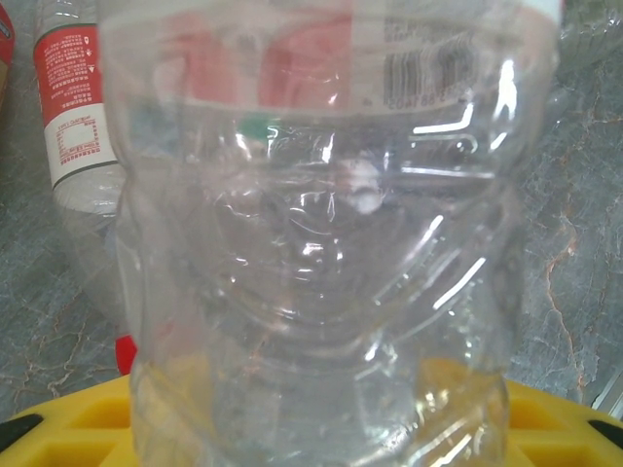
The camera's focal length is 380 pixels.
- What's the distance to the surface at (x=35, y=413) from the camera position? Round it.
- ~6 cm.
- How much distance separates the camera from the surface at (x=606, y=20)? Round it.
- ~30 cm.
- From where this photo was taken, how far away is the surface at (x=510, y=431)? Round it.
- ~6 cm.
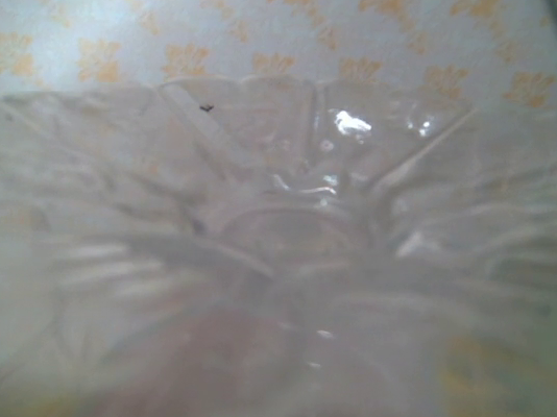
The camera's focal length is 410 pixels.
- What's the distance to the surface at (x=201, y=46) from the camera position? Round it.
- ~43 cm.
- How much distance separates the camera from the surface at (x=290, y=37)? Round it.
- ~43 cm.
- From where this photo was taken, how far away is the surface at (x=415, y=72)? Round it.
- ~44 cm.
